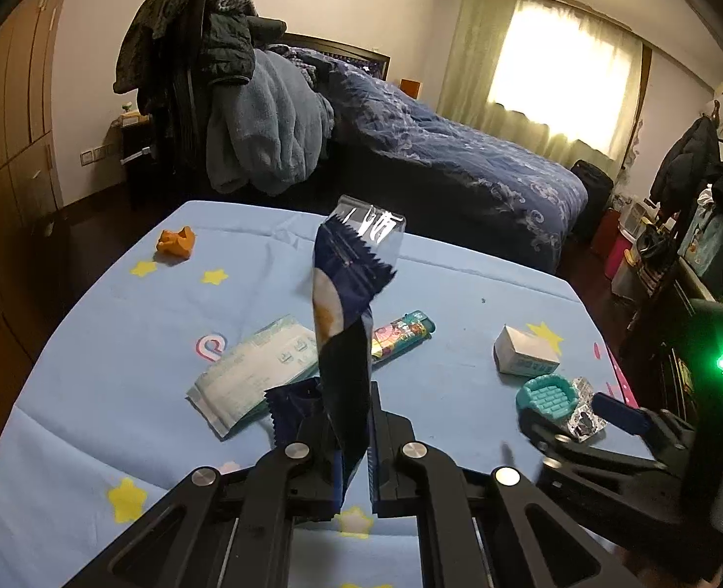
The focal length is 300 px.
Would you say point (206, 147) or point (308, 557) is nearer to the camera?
point (308, 557)

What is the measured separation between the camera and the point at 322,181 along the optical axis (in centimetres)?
80.0

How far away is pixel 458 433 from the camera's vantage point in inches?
6.79

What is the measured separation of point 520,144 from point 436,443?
3307mm

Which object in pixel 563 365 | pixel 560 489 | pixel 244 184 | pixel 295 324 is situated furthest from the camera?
pixel 244 184

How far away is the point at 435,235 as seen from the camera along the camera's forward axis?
67.7cm

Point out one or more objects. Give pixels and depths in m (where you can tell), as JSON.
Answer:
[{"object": "orange scrap", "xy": [176, 242], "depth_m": 0.242}, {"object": "dark blue snack wrapper", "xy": [346, 330]}, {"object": "blue tablecloth", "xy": [111, 419], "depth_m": 0.125}, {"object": "tissue pack", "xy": [255, 370], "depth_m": 0.166}]

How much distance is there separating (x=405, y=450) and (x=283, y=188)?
68.0 cm

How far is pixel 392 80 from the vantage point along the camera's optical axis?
260.0 cm

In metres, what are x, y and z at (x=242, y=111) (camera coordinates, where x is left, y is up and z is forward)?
(0.232, 0.370, 0.491)

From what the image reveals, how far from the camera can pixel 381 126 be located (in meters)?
0.695

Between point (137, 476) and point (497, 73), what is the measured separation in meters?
3.667

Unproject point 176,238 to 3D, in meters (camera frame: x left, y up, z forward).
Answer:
(0.173, 0.055, 0.244)

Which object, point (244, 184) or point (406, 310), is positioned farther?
point (244, 184)

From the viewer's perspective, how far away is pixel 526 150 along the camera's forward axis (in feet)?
5.465

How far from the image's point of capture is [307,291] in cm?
25.1

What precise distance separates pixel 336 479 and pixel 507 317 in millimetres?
268

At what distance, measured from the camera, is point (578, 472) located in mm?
92
